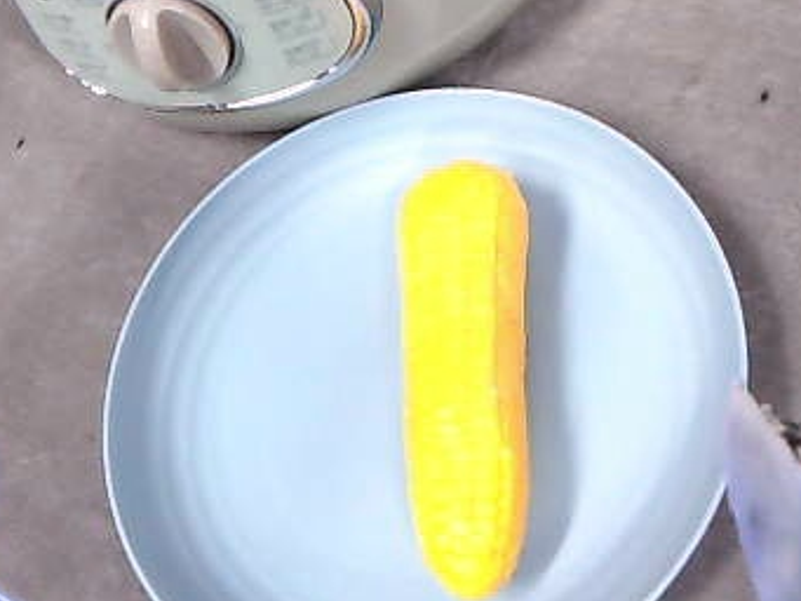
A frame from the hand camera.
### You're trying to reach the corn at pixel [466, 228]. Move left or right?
right

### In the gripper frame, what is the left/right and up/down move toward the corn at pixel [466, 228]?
right: 3.1 centimetres / down: 4.2 centimetres

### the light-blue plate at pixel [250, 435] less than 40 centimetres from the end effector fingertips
yes

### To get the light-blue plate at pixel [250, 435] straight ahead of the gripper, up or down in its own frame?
down

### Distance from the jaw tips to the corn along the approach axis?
18.3 centimetres

